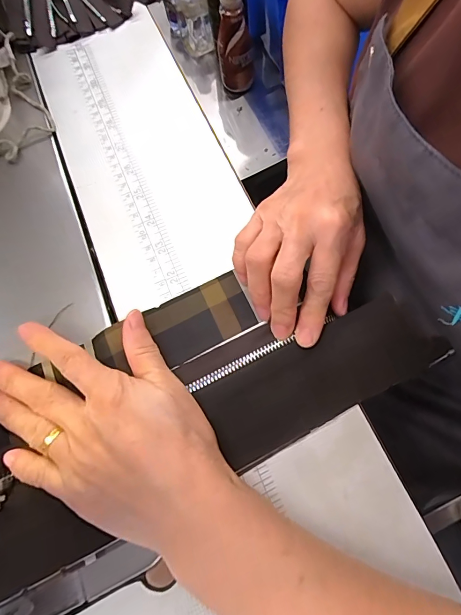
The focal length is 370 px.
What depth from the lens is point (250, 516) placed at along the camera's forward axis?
0.618 feet

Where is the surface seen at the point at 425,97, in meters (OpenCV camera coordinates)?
(0.099, -0.106, 0.168)

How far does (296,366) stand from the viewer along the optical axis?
242 millimetres

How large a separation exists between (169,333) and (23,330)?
0.09 metres

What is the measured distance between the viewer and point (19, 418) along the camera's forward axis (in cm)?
24.1

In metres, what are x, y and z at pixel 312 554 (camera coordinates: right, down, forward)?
(0.038, 0.108, 0.182)

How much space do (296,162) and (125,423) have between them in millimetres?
203

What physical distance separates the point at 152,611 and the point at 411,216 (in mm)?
244

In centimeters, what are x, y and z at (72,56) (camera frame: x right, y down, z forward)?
(-14.7, -23.6, 33.6)

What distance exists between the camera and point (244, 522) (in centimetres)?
18.6

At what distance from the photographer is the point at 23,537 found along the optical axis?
236 mm

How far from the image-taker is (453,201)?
14.3 centimetres

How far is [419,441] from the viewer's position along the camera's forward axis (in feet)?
1.12

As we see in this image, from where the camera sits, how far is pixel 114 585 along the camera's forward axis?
0.23m

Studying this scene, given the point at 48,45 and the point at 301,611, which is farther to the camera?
the point at 48,45

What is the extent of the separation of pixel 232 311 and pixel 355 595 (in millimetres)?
156

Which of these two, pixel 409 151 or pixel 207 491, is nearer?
pixel 409 151

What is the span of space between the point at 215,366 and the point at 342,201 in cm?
13.3

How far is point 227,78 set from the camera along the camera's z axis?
0.60 meters

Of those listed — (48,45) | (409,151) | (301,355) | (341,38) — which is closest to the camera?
(409,151)

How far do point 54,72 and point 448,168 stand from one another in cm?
35.5

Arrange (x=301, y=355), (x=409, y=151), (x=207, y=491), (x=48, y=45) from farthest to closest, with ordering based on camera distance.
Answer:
(x=48, y=45), (x=301, y=355), (x=207, y=491), (x=409, y=151)

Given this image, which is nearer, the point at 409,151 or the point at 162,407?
the point at 409,151
